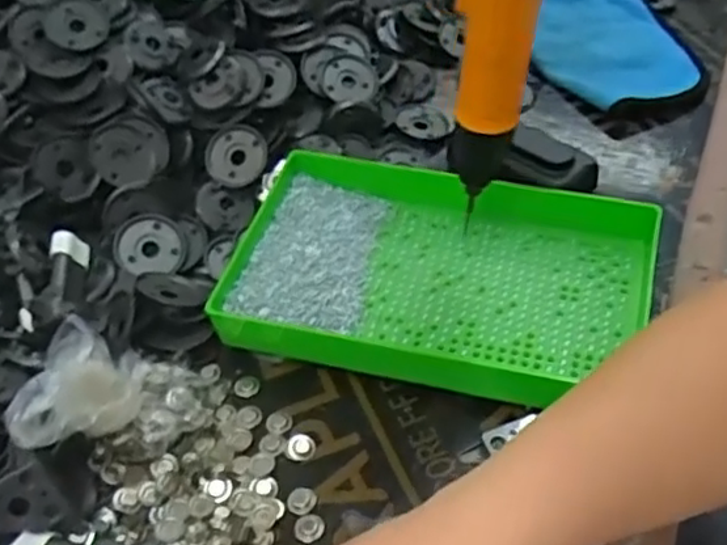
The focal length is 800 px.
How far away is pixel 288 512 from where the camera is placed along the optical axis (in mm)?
406

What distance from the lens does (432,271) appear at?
0.503m

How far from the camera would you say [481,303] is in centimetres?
48.0

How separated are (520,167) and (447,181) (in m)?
0.066

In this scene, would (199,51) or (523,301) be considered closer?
(523,301)

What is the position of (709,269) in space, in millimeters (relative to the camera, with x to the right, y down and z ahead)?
(216, -2, 494)

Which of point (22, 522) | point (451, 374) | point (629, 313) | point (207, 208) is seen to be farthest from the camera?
point (207, 208)

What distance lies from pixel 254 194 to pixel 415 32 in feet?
0.762

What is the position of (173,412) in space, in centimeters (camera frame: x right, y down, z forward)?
(-10.1, 7.5, 42.7)

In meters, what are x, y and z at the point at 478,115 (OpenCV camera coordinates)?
(0.058, -0.077, 0.403)

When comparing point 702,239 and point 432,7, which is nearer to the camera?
point 702,239

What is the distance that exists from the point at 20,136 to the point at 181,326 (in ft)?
0.556

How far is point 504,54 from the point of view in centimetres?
38.3

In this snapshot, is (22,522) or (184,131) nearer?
(22,522)

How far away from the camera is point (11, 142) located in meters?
0.525

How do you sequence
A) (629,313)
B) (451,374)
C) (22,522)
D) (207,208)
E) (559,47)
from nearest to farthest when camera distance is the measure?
(22,522), (451,374), (629,313), (207,208), (559,47)

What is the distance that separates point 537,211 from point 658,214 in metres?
0.073

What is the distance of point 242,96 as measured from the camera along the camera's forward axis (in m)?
0.587

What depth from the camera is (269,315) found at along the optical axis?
470 millimetres

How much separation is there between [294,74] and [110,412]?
0.991 feet

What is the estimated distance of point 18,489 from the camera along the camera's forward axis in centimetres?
38.0

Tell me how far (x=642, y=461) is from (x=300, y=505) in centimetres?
18.7

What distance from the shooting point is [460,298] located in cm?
48.6
